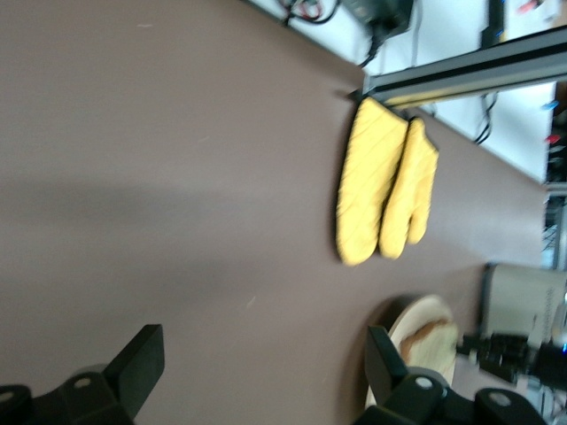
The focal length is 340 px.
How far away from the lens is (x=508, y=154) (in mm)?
998

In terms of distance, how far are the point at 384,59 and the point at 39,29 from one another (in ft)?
1.456

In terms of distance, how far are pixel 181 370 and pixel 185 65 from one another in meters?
0.288

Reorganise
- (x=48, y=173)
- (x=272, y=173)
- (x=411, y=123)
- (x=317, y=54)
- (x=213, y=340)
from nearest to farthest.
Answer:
(x=48, y=173) → (x=213, y=340) → (x=272, y=173) → (x=317, y=54) → (x=411, y=123)

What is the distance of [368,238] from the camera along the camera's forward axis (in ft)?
1.628

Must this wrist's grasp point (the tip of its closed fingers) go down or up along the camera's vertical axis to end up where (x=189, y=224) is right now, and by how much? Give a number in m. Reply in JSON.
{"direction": "up", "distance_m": 0.055}

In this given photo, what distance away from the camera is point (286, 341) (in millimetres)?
424

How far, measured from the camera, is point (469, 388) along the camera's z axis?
0.896m

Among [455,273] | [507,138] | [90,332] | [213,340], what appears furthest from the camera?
[507,138]

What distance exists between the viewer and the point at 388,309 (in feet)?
1.919

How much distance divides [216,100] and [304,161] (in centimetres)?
13.4

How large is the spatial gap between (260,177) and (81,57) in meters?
0.192

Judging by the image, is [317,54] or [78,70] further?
[317,54]

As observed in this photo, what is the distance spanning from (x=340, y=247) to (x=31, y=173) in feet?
1.130

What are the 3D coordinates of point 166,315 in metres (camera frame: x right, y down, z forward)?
(-0.111, 0.092, 0.315)

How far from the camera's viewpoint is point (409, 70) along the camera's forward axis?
44.9 cm

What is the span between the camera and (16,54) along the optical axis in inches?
9.08

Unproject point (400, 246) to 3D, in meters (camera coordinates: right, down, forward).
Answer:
(0.184, 0.049, 0.551)

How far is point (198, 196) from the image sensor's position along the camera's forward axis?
12.96 inches

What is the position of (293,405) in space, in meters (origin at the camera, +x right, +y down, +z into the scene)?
(0.010, 0.244, 0.440)

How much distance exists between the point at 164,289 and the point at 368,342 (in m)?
0.224

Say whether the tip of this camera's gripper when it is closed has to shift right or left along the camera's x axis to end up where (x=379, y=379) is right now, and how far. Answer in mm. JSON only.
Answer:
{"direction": "right", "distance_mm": 45}

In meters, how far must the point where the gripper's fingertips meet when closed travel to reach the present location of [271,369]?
0.274

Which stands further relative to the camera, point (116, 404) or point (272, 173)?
point (272, 173)

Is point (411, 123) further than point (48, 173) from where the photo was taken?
Yes

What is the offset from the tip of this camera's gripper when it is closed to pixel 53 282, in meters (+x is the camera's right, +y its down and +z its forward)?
(-0.163, -0.013, 0.089)

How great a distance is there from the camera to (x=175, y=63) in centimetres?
30.5
